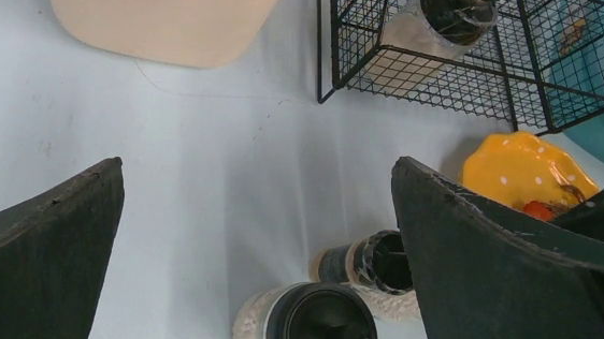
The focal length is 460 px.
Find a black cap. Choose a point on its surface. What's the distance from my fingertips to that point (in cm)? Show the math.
Where the fingertips would meet: at (256, 169), depth ≈ 14.9 cm
Black cap: at (322, 334), depth ≈ 26.0 cm
Ahead = object depth - fingertip depth = 26.0 - 14.9 = 11.1 cm
Right of the fingertips ≈ 3.6 cm
Down from the fingertips ≈ 10.8 cm
Total distance = sqrt(ahead^2 + right^2 + down^2) = sqrt(11.1^2 + 3.6^2 + 10.8^2) = 15.9 cm
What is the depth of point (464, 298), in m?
0.097
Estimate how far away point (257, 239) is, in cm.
38.3
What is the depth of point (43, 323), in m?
0.095
